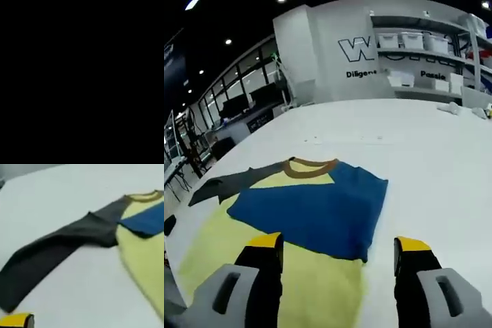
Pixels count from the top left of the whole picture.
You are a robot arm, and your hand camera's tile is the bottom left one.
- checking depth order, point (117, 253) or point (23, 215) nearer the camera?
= point (117, 253)
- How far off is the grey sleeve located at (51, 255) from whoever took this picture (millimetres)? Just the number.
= 330
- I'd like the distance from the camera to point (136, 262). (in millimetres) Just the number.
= 276
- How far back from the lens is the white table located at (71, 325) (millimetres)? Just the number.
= 214
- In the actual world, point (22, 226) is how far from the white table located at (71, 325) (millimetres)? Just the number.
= 322
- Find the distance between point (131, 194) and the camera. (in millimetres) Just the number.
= 483
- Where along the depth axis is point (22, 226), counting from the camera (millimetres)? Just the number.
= 449
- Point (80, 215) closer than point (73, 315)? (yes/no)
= No
